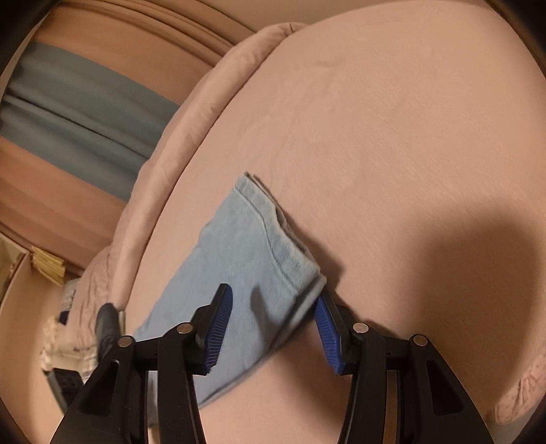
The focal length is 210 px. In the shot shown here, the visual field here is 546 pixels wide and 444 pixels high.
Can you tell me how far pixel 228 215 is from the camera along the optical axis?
208 mm

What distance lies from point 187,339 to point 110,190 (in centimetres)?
149.1

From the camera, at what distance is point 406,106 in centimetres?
10.7

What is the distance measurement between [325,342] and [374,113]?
0.157m

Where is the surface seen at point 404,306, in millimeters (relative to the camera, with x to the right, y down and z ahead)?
(62, 34, 81)

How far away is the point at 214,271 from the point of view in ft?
0.652

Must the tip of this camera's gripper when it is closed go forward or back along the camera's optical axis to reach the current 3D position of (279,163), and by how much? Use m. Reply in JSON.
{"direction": "forward", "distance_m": 0.069}

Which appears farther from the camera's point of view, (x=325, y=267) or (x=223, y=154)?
(x=223, y=154)

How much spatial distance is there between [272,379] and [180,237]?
0.952 feet

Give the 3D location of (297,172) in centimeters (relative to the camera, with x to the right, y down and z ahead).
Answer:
(2.3, -5.2, 17.2)

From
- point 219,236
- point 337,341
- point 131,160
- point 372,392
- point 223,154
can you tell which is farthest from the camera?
point 131,160

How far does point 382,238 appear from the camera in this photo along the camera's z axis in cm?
10.1

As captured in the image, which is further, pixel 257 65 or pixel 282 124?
pixel 257 65

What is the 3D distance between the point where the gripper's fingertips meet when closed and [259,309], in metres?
0.020

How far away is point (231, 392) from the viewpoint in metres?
0.139

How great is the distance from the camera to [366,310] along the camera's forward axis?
0.308 feet

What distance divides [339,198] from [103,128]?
1.435 metres

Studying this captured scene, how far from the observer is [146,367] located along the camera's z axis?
0.059m

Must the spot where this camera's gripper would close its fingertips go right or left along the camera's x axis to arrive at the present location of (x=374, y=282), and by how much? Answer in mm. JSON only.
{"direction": "right", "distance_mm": 51}

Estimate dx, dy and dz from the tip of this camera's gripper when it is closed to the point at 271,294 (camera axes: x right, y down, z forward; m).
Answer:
(0.000, 0.002, 0.003)

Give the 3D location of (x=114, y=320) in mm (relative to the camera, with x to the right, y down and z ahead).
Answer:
(-568, 314, 569)

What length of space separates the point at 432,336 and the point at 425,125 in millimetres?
121

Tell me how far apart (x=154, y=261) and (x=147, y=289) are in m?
0.072

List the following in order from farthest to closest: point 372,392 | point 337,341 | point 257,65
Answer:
point 257,65
point 337,341
point 372,392

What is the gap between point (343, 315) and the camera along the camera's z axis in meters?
0.085

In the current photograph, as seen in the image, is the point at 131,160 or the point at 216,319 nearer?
the point at 216,319

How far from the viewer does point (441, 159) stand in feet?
0.273
